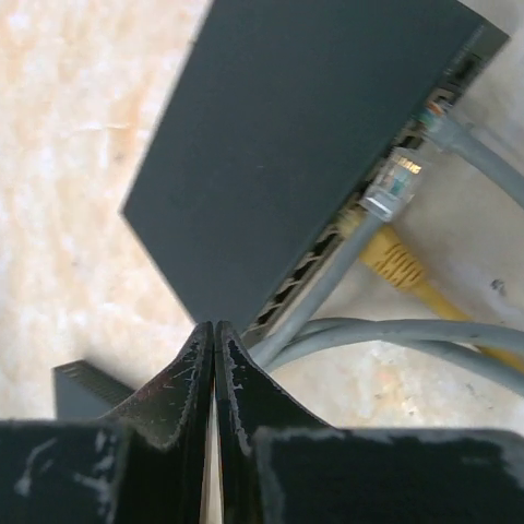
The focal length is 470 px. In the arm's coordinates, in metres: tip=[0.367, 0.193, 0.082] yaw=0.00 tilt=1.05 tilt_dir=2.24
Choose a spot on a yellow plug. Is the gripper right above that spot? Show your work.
Yellow plug: pixel (386, 255)
Spot straight below the gripper: (311, 308)
Error right in the picture: about 0.028 m
Error up in the picture: about 0.022 m
Picture right, in the arm's axes = (cos(yaw), sin(yaw)) = (cos(0.00), sin(0.00)) = (1.000, 0.000)
Picture up, in the arm's axes = (-sin(yaw), cos(yaw)) = (0.000, 1.000)
Move = error right * picture right + error up * picture up = 0.028 * (1.000, 0.000) + 0.022 * (0.000, 1.000) = (0.028, 0.022) m
Goal = tip + move = (0.367, 0.193) + (0.028, 0.022) = (0.395, 0.215) m
Distance to move = sqrt(0.028^2 + 0.022^2) = 0.036 m
Lined up (within 0.02 m)? 0.036 >= 0.02, so no
